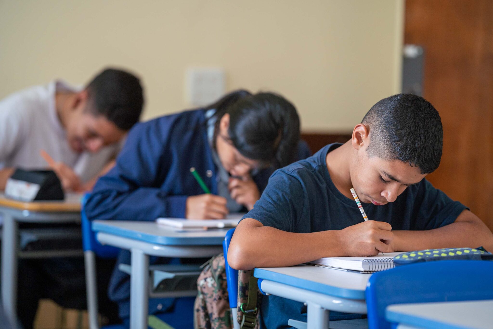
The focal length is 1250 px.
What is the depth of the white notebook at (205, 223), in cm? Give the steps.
Edge pixels: (156, 222), (242, 217)
Actual size ≈ 20.5 cm
Size in the image = √((242 - 156)² + (222 - 217)²) = 86 px
Depth = focal length × actual size / size in the image = 1250 × 20.5 / 86 = 298.0 cm
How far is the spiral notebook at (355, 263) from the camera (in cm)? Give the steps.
Edge pixels: (308, 262), (395, 256)
Actual size ≈ 16.8 cm
Size in the image = √((395 - 308)² + (262 - 256)²) = 87 px
Depth = focal length × actual size / size in the image = 1250 × 16.8 / 87 = 241.4 cm
